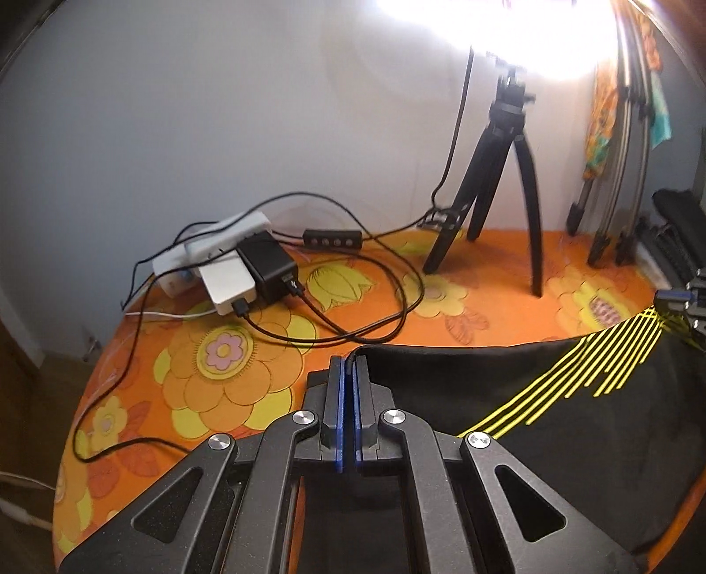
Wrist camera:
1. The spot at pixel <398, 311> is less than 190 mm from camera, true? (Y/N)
N
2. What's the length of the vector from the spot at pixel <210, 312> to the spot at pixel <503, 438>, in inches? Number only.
11.2
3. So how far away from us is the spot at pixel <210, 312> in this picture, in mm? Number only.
261
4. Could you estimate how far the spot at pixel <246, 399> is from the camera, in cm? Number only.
18.6
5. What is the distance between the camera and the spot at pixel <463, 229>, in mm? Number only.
325
